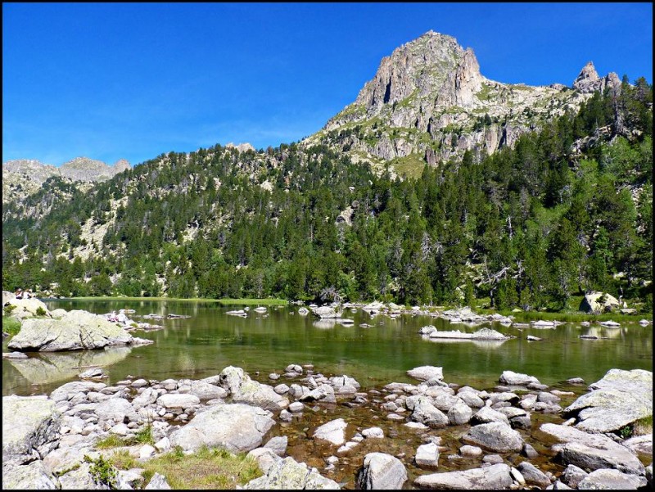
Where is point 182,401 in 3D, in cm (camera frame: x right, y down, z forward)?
(-871, 938, 2461)

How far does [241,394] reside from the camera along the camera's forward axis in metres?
25.8

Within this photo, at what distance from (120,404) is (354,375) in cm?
1758

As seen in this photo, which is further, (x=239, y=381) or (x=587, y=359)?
(x=587, y=359)

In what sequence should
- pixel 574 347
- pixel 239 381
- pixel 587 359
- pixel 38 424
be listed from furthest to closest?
pixel 574 347, pixel 587 359, pixel 239 381, pixel 38 424

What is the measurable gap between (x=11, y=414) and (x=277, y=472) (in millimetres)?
9581

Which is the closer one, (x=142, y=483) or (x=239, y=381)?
(x=142, y=483)

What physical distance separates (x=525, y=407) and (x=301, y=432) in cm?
1370

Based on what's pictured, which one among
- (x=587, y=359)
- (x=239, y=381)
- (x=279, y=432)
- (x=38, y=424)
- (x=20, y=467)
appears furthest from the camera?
(x=587, y=359)

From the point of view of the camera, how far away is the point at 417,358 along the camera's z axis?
40.8 meters

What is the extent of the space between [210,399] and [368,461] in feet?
45.8

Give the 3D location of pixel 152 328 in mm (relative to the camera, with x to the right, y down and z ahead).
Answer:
(-27863, 13181, 65062)

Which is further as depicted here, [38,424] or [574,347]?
[574,347]

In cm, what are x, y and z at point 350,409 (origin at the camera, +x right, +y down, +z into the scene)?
(140, 982, 2448)

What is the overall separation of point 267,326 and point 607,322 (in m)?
61.3

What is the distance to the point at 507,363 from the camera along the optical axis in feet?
126

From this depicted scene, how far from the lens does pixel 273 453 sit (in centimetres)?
1739

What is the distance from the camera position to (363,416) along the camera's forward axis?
23.2 meters

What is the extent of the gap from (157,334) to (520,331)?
2212 inches

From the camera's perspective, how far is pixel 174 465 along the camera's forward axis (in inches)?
582

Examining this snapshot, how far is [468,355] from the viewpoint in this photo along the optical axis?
1690 inches

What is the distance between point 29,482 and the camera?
10.7 m

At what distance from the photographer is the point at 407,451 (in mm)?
18391
